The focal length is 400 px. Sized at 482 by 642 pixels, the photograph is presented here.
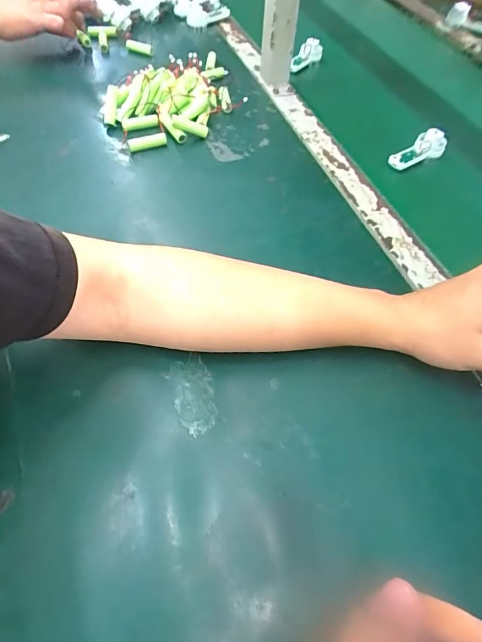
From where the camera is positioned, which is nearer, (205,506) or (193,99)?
(205,506)

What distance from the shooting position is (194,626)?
25.0 centimetres

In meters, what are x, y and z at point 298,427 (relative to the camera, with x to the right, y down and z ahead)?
(0.046, 0.085, 0.323)

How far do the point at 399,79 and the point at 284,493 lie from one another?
715 millimetres

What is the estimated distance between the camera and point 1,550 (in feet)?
0.88

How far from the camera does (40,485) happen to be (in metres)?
0.29

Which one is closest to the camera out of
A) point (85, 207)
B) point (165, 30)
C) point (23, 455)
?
point (23, 455)

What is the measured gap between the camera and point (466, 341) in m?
0.31

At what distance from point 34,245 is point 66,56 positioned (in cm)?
62.0

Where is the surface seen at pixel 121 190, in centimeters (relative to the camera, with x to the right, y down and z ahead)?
(-14.5, -15.8, 48.9)

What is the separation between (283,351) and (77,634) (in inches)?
9.46

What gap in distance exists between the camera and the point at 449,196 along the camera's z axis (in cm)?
58.4

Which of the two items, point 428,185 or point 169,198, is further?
point 428,185

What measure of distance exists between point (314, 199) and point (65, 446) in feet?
1.23

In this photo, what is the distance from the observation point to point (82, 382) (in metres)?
0.34

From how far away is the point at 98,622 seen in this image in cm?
24.9

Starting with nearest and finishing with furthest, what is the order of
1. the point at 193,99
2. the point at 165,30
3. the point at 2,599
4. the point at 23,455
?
the point at 2,599 → the point at 23,455 → the point at 193,99 → the point at 165,30

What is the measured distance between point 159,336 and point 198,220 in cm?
19.8

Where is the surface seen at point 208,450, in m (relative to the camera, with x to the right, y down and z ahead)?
(-0.025, 0.100, 0.311)

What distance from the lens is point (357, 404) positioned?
0.33 metres

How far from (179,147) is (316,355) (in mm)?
353

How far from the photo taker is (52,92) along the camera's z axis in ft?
2.01

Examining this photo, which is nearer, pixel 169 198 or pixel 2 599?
pixel 2 599
